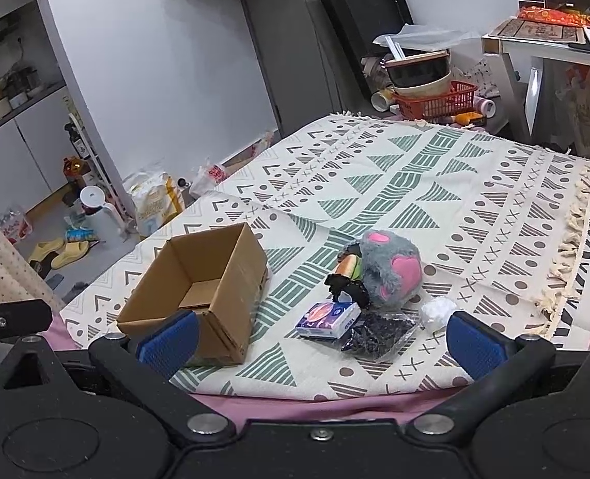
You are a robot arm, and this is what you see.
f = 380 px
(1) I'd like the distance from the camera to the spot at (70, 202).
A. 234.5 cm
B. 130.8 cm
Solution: A
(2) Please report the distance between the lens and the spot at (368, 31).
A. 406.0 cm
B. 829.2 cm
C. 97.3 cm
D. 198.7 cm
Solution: C
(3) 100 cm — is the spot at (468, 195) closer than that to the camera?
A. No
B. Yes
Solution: B
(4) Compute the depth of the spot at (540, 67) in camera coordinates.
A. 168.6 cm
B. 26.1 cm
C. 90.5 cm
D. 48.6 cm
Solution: C
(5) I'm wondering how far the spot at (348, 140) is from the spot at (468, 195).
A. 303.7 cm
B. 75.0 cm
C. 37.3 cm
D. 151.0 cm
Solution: C
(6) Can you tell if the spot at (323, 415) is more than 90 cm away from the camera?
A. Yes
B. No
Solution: B
